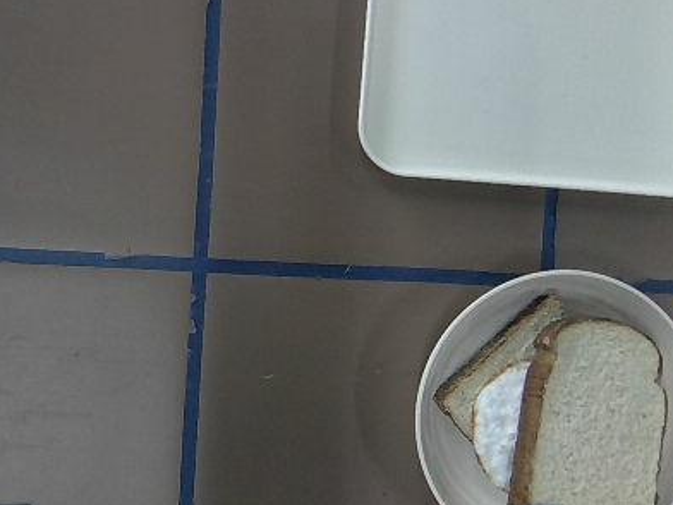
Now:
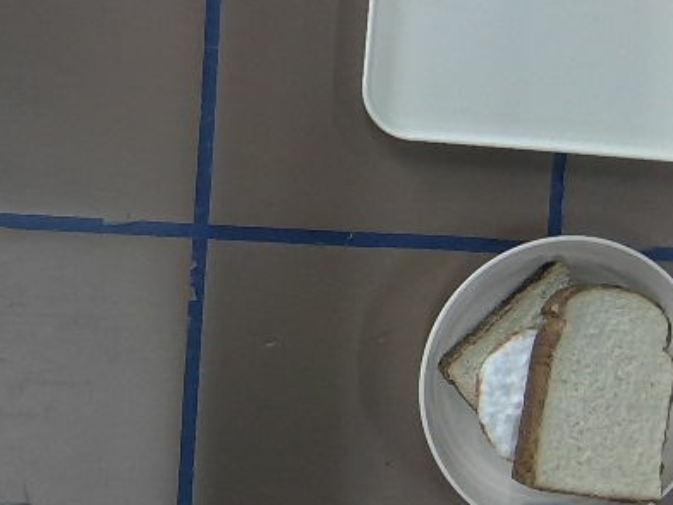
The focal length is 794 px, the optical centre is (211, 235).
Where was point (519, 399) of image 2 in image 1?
[513, 430]
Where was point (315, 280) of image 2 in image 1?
[312, 313]
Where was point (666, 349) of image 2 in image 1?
[658, 381]
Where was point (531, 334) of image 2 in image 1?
[524, 366]
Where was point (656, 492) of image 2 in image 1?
out of view
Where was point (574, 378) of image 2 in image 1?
[566, 410]
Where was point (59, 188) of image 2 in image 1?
[61, 223]
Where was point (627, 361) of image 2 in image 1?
[619, 393]
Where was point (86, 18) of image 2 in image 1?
[88, 57]
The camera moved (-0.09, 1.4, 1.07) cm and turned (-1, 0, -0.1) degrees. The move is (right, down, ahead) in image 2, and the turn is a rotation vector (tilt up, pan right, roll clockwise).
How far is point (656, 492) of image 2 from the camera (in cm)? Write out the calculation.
Same point in image 1: out of view, so can't triangulate
Estimated depth ≈ 51.3 cm
